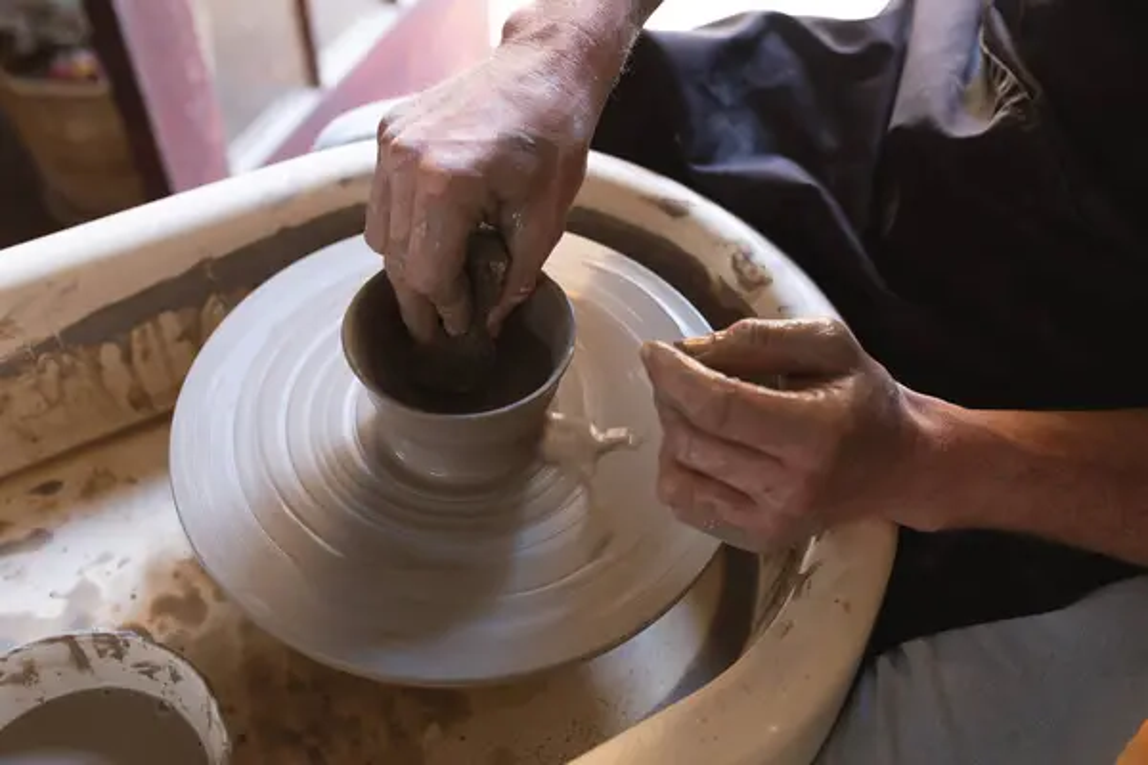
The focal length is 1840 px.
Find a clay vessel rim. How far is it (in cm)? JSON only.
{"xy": [467, 414], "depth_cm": 102.4}
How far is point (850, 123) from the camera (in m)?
1.154
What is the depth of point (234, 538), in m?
0.990
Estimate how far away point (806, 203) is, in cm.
111.2
